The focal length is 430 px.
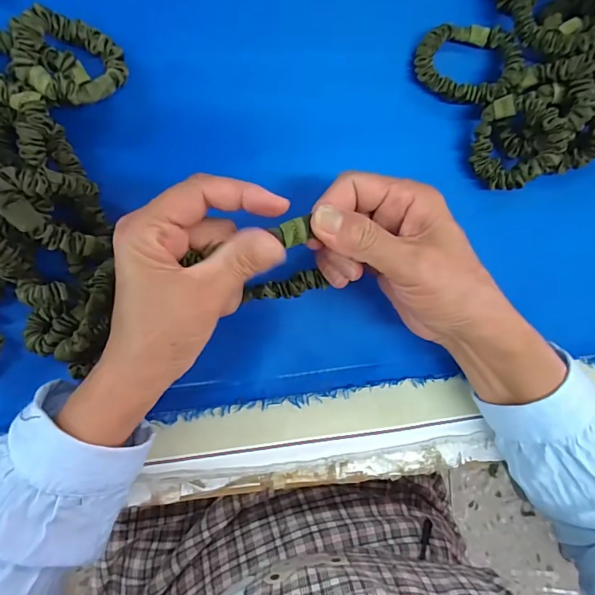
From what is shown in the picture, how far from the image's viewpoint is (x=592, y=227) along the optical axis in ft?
1.164

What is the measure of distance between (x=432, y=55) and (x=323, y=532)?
1.246 ft

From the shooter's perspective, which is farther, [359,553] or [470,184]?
[470,184]

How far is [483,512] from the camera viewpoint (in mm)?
1127

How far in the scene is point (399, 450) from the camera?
324mm

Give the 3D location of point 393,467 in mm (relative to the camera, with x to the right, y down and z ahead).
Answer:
(73, 129, 326)

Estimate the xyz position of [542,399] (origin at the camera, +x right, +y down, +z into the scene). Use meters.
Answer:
(0.151, 0.063, 0.264)

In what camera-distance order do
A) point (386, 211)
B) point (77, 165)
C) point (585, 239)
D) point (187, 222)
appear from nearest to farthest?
point (187, 222), point (386, 211), point (77, 165), point (585, 239)

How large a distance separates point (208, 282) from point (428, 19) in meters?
0.278

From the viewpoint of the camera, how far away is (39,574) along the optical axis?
0.243 meters

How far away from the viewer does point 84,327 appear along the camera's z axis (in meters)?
0.253

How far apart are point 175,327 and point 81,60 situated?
199 mm

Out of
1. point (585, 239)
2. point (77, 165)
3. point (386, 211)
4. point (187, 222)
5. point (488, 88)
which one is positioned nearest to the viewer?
point (187, 222)

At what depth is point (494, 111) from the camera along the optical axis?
0.314 m

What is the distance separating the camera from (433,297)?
9.11 inches

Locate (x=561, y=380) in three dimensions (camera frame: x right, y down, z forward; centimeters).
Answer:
(16.2, 5.1, 26.3)

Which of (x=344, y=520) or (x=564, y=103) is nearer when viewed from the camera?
(x=564, y=103)

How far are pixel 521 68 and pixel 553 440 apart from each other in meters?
0.259

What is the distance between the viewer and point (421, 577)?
0.263m

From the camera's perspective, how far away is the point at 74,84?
0.887 feet

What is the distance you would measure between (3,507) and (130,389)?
0.091m

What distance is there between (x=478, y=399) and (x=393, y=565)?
0.124 meters

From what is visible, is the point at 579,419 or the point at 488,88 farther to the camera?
the point at 488,88
